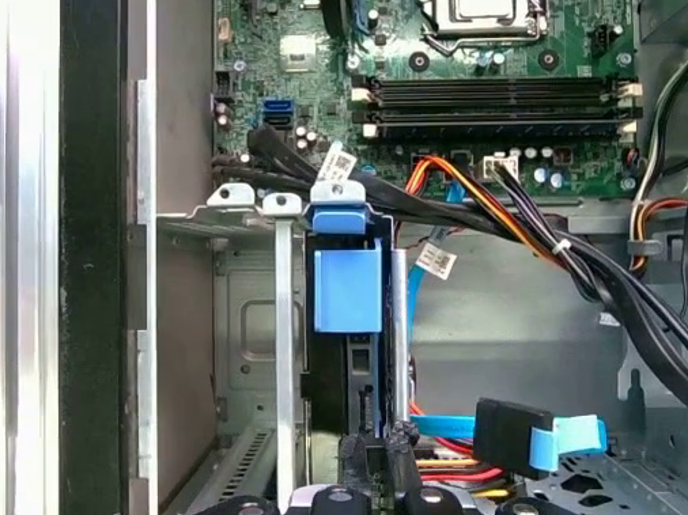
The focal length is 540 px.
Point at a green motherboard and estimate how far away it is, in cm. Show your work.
Location: (278, 52)
Opposite edges: (216, 57), (634, 57)
Span in pixels = 634 - 216 = 418 px
Actual span ≈ 24.2 cm
Depth = focal length · actual span / span in pixels = 540 · 24.2 / 418 = 31.3 cm
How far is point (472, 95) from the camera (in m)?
0.30
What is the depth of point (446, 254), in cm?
26.8
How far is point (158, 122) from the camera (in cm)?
22.0
